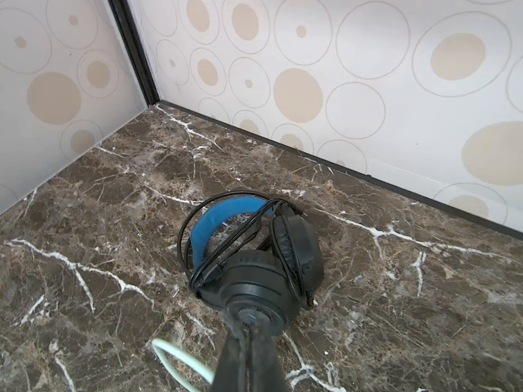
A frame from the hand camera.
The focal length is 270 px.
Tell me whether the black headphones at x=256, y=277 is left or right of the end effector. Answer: right
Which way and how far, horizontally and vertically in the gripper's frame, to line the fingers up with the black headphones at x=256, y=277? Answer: 10 mm to the right, 133 mm down
